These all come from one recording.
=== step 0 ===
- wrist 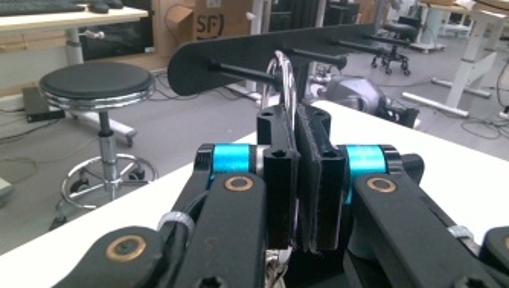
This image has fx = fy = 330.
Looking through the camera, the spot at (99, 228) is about 0.33m away.
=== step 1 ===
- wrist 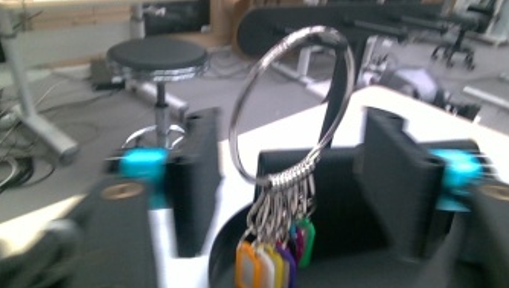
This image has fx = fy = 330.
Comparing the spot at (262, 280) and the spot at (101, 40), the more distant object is the spot at (101, 40).
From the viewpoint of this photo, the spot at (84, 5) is 1.10m away.
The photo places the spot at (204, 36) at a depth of 2.61m.
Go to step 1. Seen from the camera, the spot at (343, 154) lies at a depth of 0.24m.
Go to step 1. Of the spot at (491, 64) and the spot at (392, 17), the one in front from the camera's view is the spot at (392, 17).
